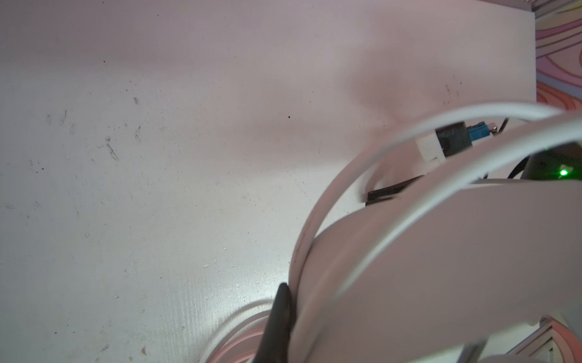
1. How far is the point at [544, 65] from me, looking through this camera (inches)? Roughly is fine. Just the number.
20
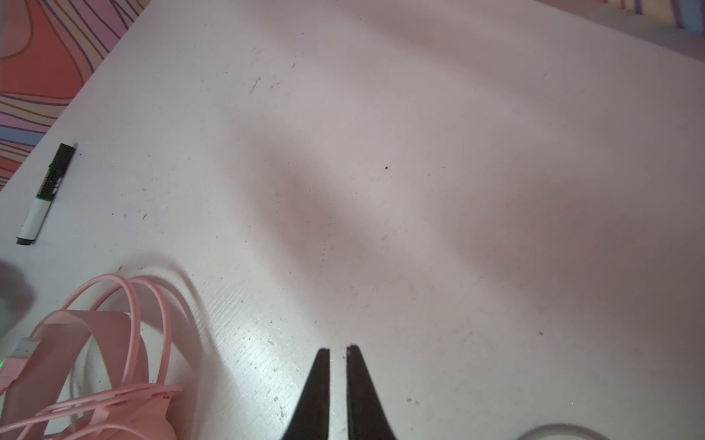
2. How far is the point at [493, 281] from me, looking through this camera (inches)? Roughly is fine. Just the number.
7
